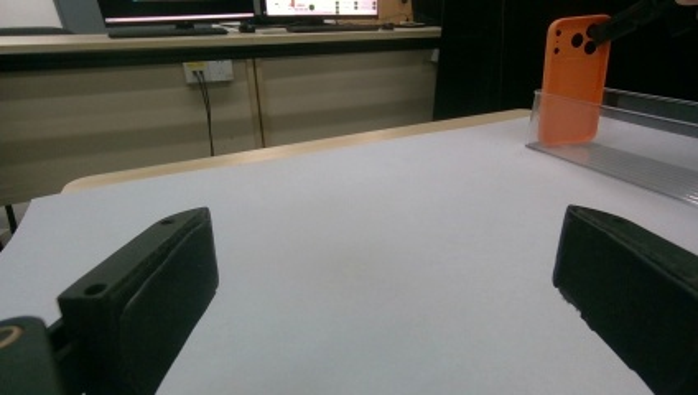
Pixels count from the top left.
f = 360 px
How far is the surface at (601, 185) from where the picture was taken? Measure in cm. Format: JSON
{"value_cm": 37.8}

distance camera the surface at (489, 155)
Measure in cm. Format: JSON
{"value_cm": 45.1}

what is the distance from camera to the surface at (298, 147) minus the distance to the surface at (257, 325)
Measure in cm. Format: JSON
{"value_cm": 32.9}

For the surface at (463, 173) and the surface at (10, 119), which is farther from the camera? Format: JSON
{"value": "surface at (10, 119)"}

i need the depth for the surface at (512, 218)
Measure in cm. Format: JSON
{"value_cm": 31.9}

how far is the surface at (489, 155) from the surface at (601, 185) in real life
Measure in cm. Format: JSON
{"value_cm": 12.4}

